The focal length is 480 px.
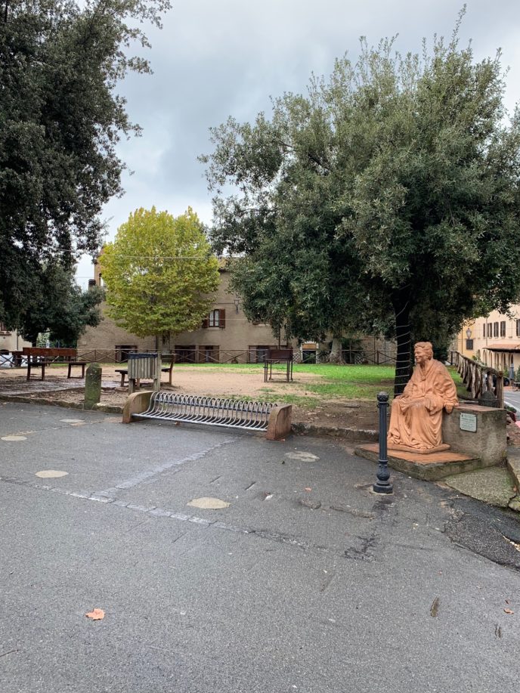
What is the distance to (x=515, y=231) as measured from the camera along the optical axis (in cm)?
745

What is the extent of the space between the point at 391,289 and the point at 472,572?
20.5 feet

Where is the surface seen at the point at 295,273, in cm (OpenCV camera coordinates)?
(61, -123, 817)

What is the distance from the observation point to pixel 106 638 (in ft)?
8.18

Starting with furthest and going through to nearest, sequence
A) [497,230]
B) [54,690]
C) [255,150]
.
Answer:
[255,150] → [497,230] → [54,690]

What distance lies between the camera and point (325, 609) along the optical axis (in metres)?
2.86

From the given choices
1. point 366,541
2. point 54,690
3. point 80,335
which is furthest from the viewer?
point 80,335

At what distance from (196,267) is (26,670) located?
35.4 meters

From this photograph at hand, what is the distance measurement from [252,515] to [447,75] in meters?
7.75

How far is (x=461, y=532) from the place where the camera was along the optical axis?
416cm

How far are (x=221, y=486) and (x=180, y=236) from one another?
110 ft

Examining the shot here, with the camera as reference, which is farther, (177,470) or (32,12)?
(32,12)

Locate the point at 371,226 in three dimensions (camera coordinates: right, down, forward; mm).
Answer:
(1620, -1747, 6957)

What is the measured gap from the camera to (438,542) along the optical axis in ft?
12.8

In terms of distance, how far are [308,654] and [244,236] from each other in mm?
9120

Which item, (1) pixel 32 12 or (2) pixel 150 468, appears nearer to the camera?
(2) pixel 150 468

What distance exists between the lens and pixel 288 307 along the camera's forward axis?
930 centimetres

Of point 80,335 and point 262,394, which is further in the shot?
point 80,335

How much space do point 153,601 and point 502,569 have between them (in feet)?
8.13

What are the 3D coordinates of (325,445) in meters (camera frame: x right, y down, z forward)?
(1.01, 1.53, 7.46)

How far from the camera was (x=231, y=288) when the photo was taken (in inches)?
449

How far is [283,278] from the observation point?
839 cm

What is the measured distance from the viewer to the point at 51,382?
16486mm
